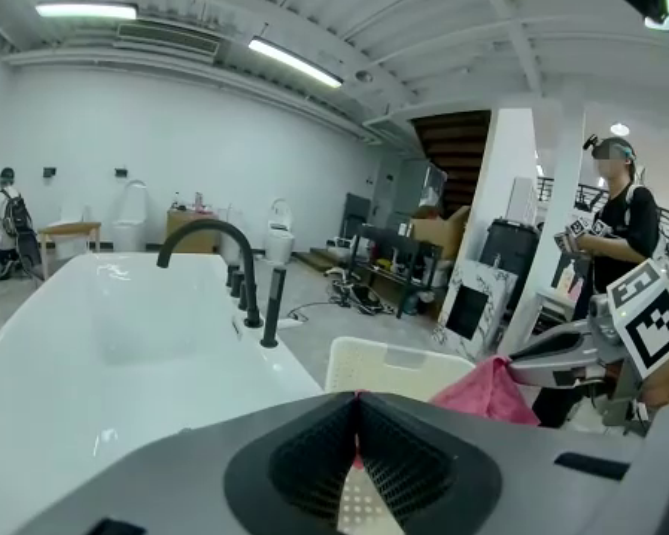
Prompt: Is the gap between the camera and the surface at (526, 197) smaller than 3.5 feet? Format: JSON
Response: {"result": false}

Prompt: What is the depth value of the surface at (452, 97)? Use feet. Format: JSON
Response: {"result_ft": 7.4}

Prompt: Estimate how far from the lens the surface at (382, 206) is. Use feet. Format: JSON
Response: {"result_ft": 16.9}

